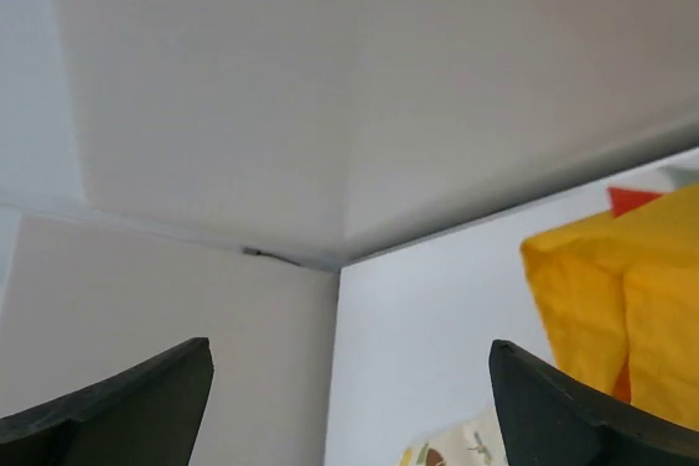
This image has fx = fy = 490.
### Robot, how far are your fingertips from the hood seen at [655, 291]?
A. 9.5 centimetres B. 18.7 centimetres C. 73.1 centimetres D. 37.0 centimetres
D. 37.0 centimetres

